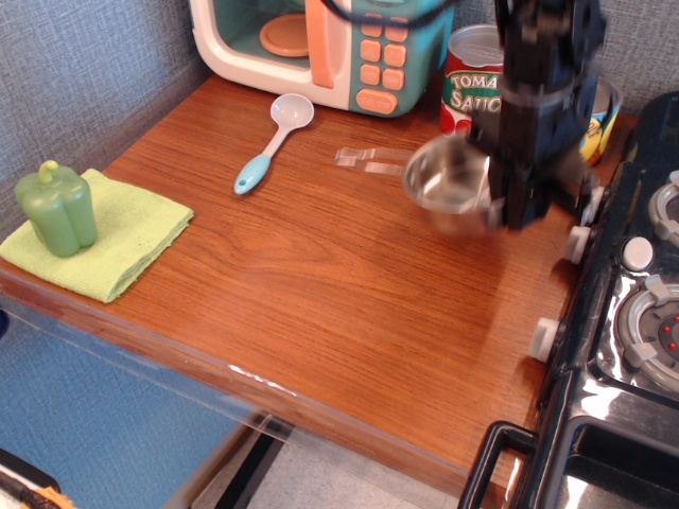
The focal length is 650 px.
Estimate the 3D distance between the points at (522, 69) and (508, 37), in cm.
1.9
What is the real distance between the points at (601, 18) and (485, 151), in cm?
11.5
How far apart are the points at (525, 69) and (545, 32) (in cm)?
2.2
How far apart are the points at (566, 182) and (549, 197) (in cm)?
2.6
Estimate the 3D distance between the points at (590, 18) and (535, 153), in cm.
8.0
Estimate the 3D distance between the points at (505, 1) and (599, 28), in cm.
5.1
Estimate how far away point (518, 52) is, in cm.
33.4
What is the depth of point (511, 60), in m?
0.340
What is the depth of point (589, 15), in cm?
31.4
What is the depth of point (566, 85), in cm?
34.5
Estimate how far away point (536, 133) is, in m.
0.359
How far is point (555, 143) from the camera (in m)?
0.377
